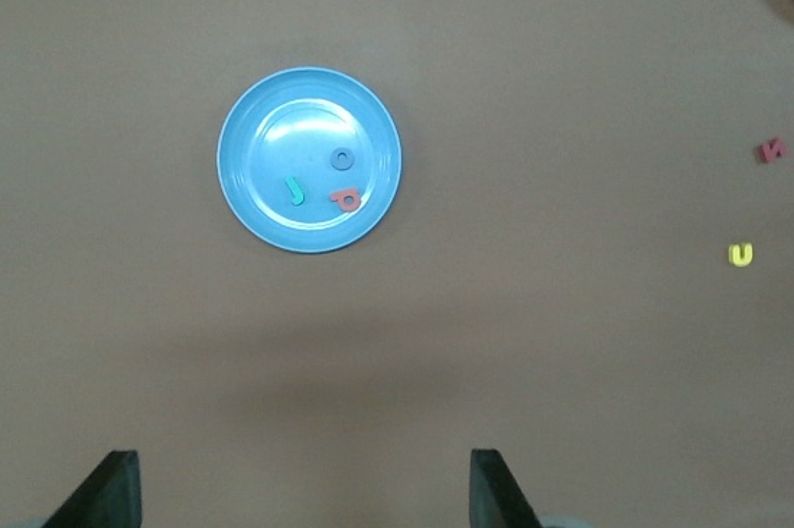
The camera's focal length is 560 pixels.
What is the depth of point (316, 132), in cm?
61.6
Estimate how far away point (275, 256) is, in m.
0.638
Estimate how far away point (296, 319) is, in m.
0.649
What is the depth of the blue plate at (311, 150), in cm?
59.9
